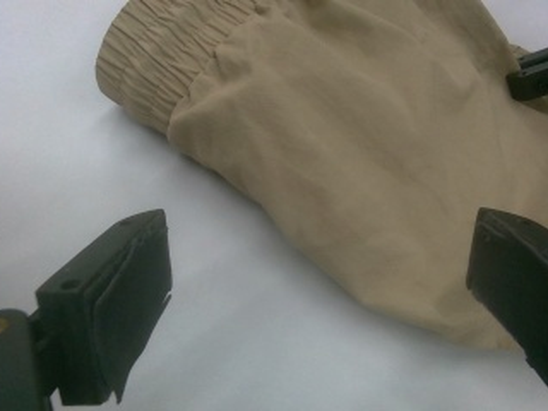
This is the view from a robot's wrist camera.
the spot at pixel (216, 23) or the spot at pixel (41, 387) farther away: The spot at pixel (216, 23).
the spot at pixel (178, 232) depth from viewpoint: 17.6 cm.
distance camera to the ruched waistband at (166, 65): 17.9 cm.
direct distance the spot at pixel (136, 351)–the ruched waistband at (166, 65): 14.2 cm.
depth gap the spot at pixel (204, 369) vs the spot at pixel (79, 278): 7.9 cm.
